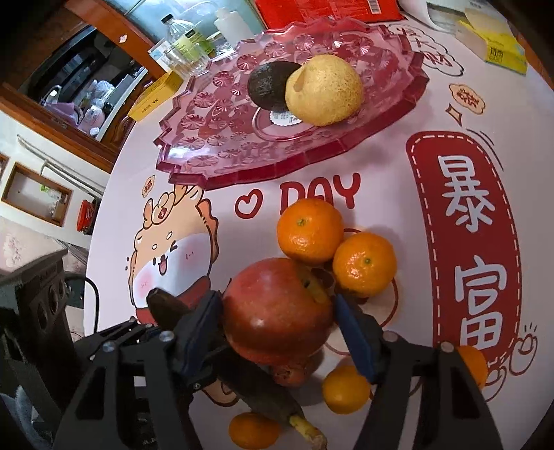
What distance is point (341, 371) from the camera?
0.108 meters

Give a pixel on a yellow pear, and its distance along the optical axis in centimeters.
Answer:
(325, 92), 12.7 centimeters

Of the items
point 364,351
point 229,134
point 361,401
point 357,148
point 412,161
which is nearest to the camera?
point 364,351

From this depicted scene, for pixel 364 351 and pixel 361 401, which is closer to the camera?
pixel 364 351

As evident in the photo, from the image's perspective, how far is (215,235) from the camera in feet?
0.659

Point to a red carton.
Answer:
(321, 10)

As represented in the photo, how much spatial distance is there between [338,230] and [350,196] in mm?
44

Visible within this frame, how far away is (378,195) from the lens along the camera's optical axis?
148 millimetres

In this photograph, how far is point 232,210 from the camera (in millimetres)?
201

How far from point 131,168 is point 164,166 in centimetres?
31.2

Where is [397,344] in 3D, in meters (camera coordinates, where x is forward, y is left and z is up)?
(0.068, -0.048, -0.043)

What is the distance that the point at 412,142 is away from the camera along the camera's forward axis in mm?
145

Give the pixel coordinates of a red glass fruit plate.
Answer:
(221, 138)

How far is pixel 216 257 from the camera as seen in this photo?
193 mm

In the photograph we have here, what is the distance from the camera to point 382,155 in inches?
6.10

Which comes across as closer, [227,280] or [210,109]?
[227,280]

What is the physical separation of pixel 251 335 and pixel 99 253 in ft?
1.437

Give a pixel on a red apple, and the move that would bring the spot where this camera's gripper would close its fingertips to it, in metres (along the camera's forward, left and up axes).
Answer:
(277, 311), offset (-0.032, 0.001, 0.001)

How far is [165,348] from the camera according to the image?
0.217ft

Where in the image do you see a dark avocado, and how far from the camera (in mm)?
(268,85), 171 mm

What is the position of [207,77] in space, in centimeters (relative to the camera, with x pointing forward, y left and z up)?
(21.4, 9.5, 22.0)

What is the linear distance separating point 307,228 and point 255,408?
0.416 ft
